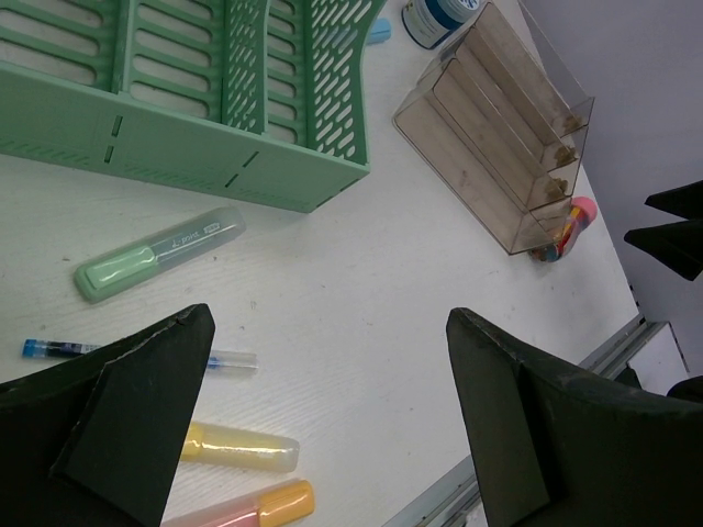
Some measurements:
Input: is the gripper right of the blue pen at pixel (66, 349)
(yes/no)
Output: Yes
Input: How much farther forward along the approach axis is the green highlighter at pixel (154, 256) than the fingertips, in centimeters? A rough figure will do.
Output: That'd be 10 centimeters.
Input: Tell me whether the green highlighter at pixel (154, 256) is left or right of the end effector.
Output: Left.
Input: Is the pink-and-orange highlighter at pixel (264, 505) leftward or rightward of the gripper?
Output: The answer is left.
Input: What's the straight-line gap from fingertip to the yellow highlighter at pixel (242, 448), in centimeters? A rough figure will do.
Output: That's about 18 centimeters.
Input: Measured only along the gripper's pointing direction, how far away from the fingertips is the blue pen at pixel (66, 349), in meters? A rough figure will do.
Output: Estimated 0.04 meters.
